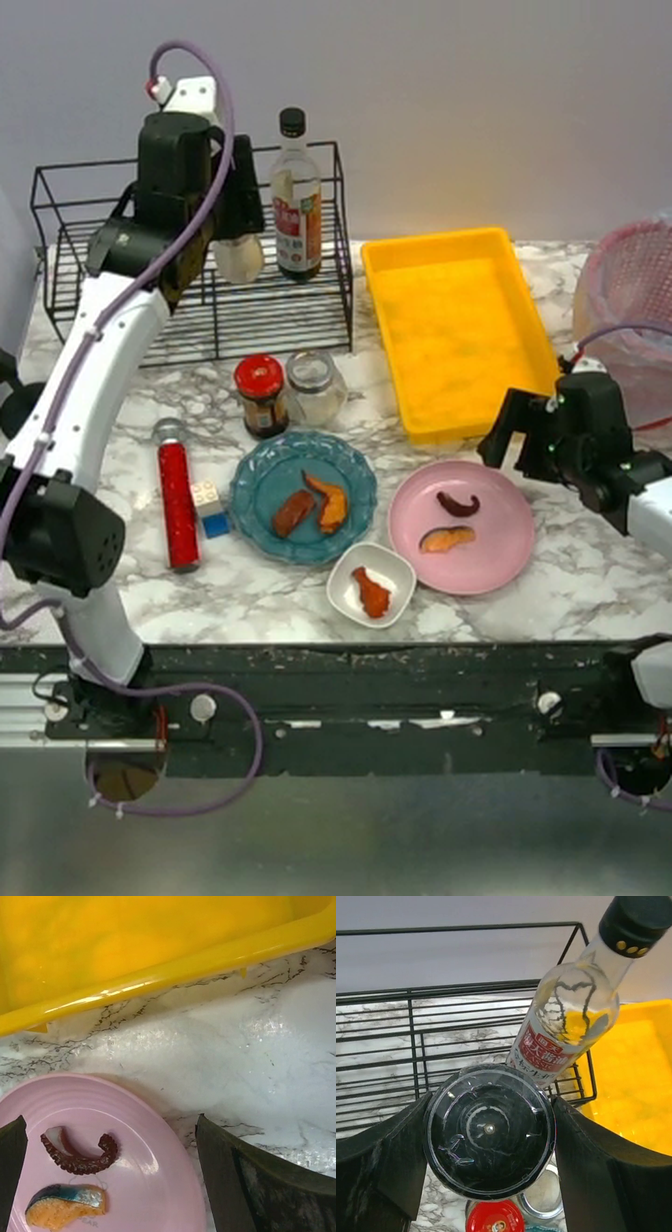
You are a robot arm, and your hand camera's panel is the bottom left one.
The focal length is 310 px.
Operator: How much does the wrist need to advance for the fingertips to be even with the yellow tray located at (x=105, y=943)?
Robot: 0.151 meters
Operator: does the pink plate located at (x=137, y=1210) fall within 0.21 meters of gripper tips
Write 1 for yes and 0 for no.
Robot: 1
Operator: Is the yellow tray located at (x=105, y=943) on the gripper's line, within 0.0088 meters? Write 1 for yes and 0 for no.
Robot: 0
